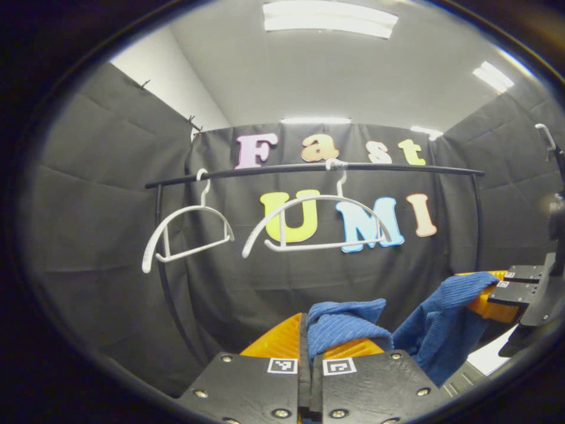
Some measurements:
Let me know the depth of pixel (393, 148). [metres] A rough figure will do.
About 0.92 meters from the camera.

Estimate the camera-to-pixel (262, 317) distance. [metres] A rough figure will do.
Looks like 0.80 meters.

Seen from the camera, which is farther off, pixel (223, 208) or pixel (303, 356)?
My answer is pixel (223, 208).

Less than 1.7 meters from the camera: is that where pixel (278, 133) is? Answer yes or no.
Yes

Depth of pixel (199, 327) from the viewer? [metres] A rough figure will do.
Estimated at 0.83 meters.

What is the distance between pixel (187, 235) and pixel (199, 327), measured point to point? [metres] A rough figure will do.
About 0.63 meters apart.

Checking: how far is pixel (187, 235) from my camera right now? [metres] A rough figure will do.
Looks like 1.04 meters.

